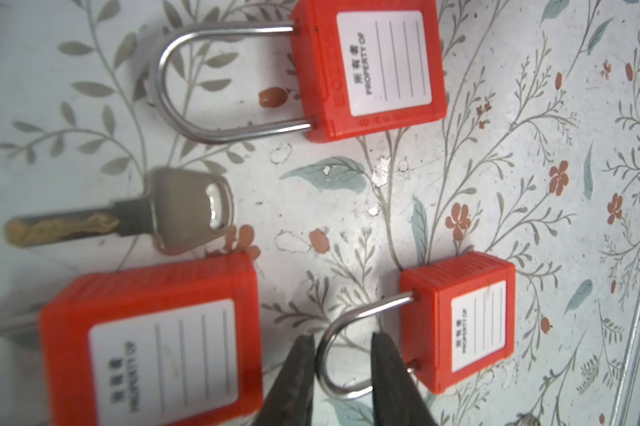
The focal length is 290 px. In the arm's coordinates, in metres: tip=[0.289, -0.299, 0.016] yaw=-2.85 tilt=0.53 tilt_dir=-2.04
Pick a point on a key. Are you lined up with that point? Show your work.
Key: pixel (182, 210)
Where the gripper would land: (334, 341)
Offset right in the image: about -0.045 m
Offset up in the image: about 0.045 m
Image right, in the arm's axes = (cos(yaw), sin(yaw)) = (cos(-2.85), sin(-2.85)) = (-0.958, -0.287)
Image up, in the arm's axes = (-sin(yaw), cos(yaw)) = (0.287, -0.958)
Move = offset right * image right + offset up * image up = -0.045 * (-0.958, -0.287) + 0.045 * (0.287, -0.958) = (0.056, -0.030) m
Goal = tip + move = (0.289, -0.299) + (0.056, -0.030) = (0.345, -0.329) m
Distance to move = sqrt(0.056^2 + (-0.030)^2) = 0.064 m
Lined up (within 0.02 m)? 0.064 >= 0.02, so no
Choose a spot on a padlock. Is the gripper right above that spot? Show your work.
Padlock: pixel (364, 39)
Where the gripper would land: (334, 341)
Offset right in the image: about 0.006 m
Offset up in the image: about 0.091 m
Image right, in the arm's axes = (cos(yaw), sin(yaw)) = (cos(-2.85), sin(-2.85)) = (-0.958, -0.287)
Image up, in the arm's axes = (-sin(yaw), cos(yaw)) = (0.287, -0.958)
Move = offset right * image right + offset up * image up = 0.006 * (-0.958, -0.287) + 0.091 * (0.287, -0.958) = (0.020, -0.089) m
Goal = tip + move = (0.289, -0.299) + (0.020, -0.089) = (0.309, -0.388) m
Distance to move = sqrt(0.020^2 + (-0.089)^2) = 0.091 m
Lined up (within 0.02 m)? 0.091 >= 0.02, so no
